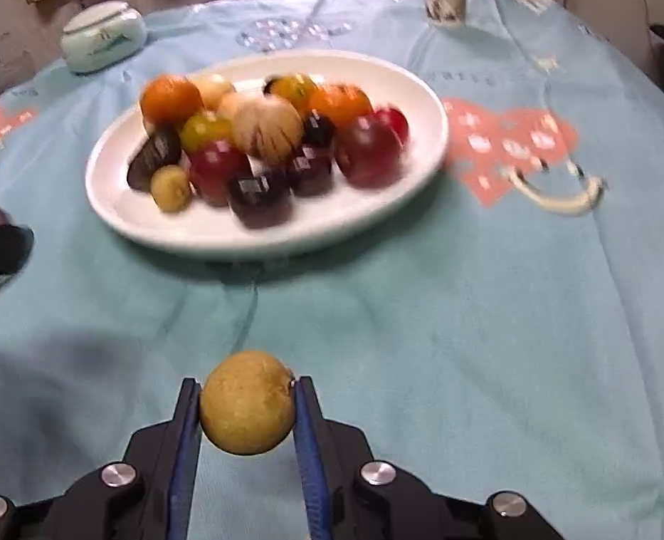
### Is the plate near (114, 194) located more distant from the camera compared to the small round tan fruit near (247, 412)?
yes

### how far is the spot at pixel (621, 221) from the small round tan fruit near (247, 412) in real life
Measure in inches. Digits only.
10.3

### Who's farther from the camera here, the spot at pixel (59, 405) or the spot at pixel (621, 221)?
spot at pixel (621, 221)

### what depth is the spot at pixel (250, 415) at
Measure in inches. Digits only.
4.1

### What distance separates the spot at pixel (316, 159) from the camera? Measure in inches. Digits only.
10.1

### I need to know: is the spot at pixel (231, 72) over 7.5 inches from the camera?
yes

### distance from camera to the spot at pixel (394, 122)? Measure in inches. Digits only.
10.9

